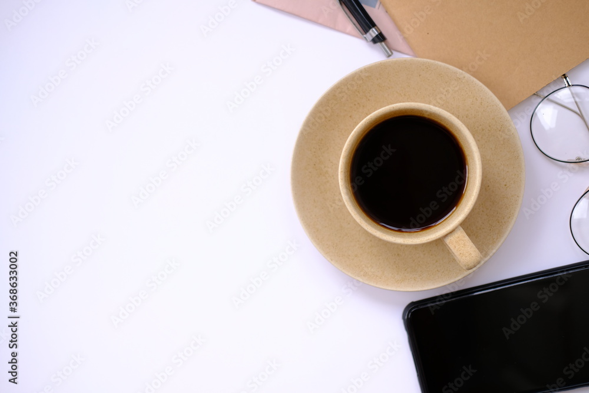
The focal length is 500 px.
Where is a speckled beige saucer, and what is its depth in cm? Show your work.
Location: (333, 139)
Edges: (314, 242), (497, 101)
Span in the image = √((497 - 314)² + (242 - 101)²) = 231 px
Physical span ≈ 13.8 cm
Depth = focal length · physical span / span in the image = 500 · 13.8 / 231 = 29.9 cm
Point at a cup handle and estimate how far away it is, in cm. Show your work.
Location: (463, 248)
Edges: (450, 232), (475, 266)
Span in the image = √((475 - 450)² + (266 - 232)²) = 42 px
Physical span ≈ 2.2 cm
Depth = focal length · physical span / span in the image = 500 · 2.2 / 42 = 26.2 cm
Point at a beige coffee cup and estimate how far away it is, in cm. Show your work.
Location: (451, 220)
Edges: (374, 112), (473, 267)
Span in the image = √((473 - 374)² + (267 - 112)²) = 184 px
Physical span ≈ 10.1 cm
Depth = focal length · physical span / span in the image = 500 · 10.1 / 184 = 27.4 cm
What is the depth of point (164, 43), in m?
0.357
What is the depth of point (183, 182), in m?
0.358
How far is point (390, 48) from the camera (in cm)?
34.1
